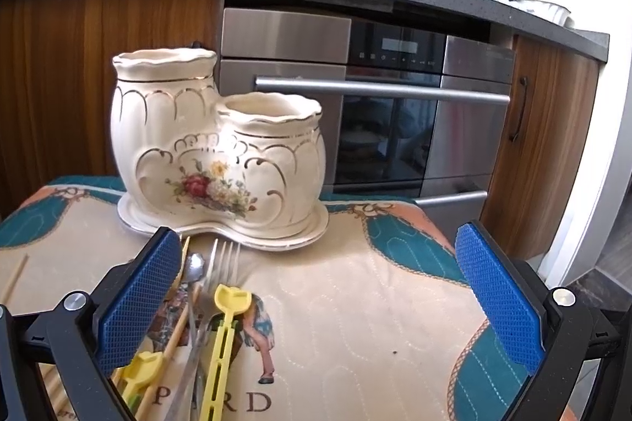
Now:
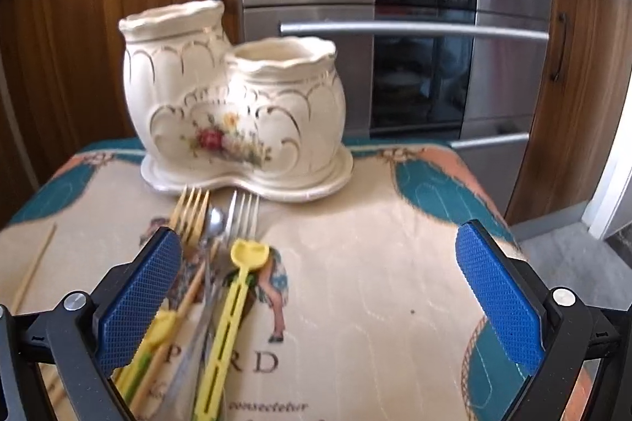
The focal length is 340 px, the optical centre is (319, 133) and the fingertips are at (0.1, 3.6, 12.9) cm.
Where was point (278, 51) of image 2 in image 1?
[264, 105]
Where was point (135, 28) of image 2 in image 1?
[131, 67]
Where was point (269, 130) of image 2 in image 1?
[256, 181]
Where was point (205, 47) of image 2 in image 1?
[198, 94]
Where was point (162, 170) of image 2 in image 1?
[140, 212]
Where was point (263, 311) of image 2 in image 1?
[250, 354]
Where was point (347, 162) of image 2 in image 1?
[323, 215]
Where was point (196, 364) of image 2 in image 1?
[188, 404]
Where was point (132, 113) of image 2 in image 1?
[117, 151]
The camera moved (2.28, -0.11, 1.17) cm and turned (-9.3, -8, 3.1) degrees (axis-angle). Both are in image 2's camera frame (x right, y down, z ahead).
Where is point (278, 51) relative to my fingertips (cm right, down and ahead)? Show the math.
Same point in image 1: (264, 105)
Lens distortion: small
Without the rotation = (264, 105) rotated by (9.3, 8, -3.1) degrees = (308, 51)
Parallax in x = 308 - 278 = 30 px
Pixels from centre = 308 - 319 = -11 px
Depth = (focal length * move right - pixels from centre * move ahead) / parallax = (340 * 2.28 - (-11) * 1.17) / 30 = (775.2 - (-12.87)) / 30 = 788.07 / 30 = 26.3 cm
Right of the camera ≈ -3.2 cm
Down from the camera ≈ -6.5 cm
From the fingertips = (right, down, depth) - fingertips = (-3.2, -6.5, 26.3) - (0.1, 3.6, 12.9) = (-3.3, -10.1, 13.4) cm
Would the fingertips close on that exact spot? no
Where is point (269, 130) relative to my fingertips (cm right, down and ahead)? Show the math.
Same point in image 1: (256, 181)
Lens distortion: small
Without the rotation = (256, 181) rotated by (9.3, 8, -3.1) degrees = (306, 127)
Parallax in x = 306 - 269 = 37 px
Pixels from centre = 306 - 319 = -13 px
Depth = (focal length * move right - pixels from centre * move ahead) / parallax = (340 * 2.28 - (-13) * 1.17) / 37 = (775.2 - (-15.21)) / 37 = 790.41 / 37 = 21.4 cm
Right of the camera = (x - centre x) * depth / focal length = (269 - 319) * 21.4 / 340 = -3.1 cm
Down from the camera = (y - centre y) * depth / focal length = (130 - 133) * 21.4 / 340 = -0.2 cm
From the fingertips = (right, down, depth) - fingertips = (-3.1, -0.2, 21.4) - (0.1, 3.6, 12.9) = (-3.2, -3.8, 8.5) cm
Would the fingertips close on that exact spot? no
